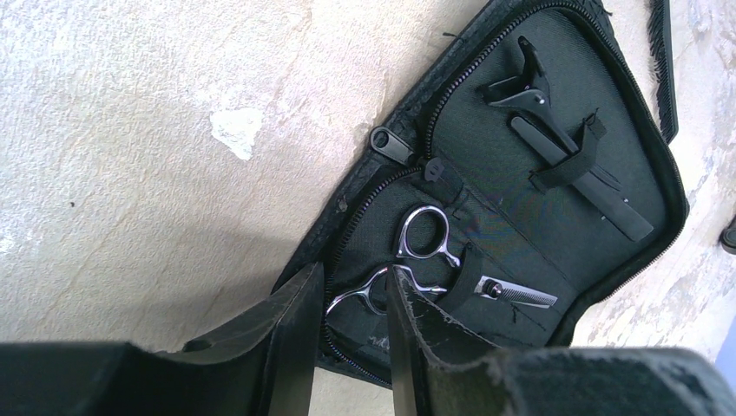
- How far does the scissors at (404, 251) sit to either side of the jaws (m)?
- Right 0.022 m
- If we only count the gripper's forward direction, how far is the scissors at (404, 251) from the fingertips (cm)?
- ~1.7 cm
